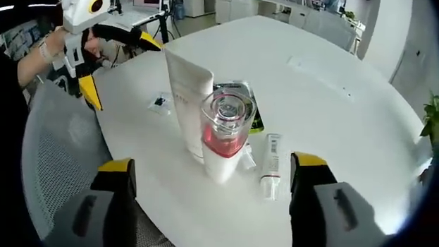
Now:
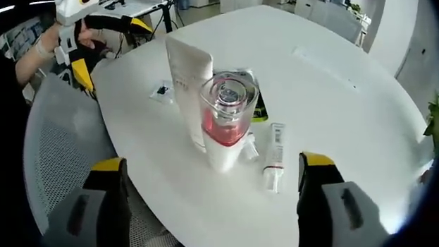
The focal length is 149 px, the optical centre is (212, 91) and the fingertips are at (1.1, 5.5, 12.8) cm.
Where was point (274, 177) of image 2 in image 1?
[271, 186]
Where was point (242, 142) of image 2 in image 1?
[239, 153]
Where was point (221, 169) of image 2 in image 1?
[219, 179]
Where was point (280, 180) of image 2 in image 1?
[277, 188]
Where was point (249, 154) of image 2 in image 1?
[247, 165]
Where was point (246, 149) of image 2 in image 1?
[243, 159]
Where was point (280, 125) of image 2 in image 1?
[276, 136]
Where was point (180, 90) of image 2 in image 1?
[179, 104]
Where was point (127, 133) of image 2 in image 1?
[125, 142]
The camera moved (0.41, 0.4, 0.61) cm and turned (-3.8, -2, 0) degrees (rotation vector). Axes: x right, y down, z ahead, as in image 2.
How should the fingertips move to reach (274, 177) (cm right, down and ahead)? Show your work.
Match in image 1: (271, 186)
Lens distortion: too large to triangulate
Depth ≈ 17.3 cm
Right of the camera ≈ 8.7 cm
Down from the camera ≈ 12.3 cm
From the fingertips = (right, down, depth) - fingertips = (8.7, 12.3, 17.3) - (1.1, 5.5, 12.8) = (7.6, 6.8, 4.5) cm
Would closing now pinch that exact spot? no
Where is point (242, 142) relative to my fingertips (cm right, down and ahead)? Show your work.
Match in image 1: (239, 153)
Lens distortion: small
Corrected for the turn = (239, 153) rotated by (3.8, 2, 0) degrees = (244, 142)
Disparity in x = 244 - 242 = 2 px, too small to triangulate
Depth ≈ 13.6 cm
Right of the camera ≈ 2.8 cm
Down from the camera ≈ 4.9 cm
From the fingertips = (right, down, depth) - fingertips = (2.8, 4.9, 13.6) - (1.1, 5.5, 12.8) = (1.7, -0.6, 0.8) cm
Would closing now pinch that exact spot? maybe
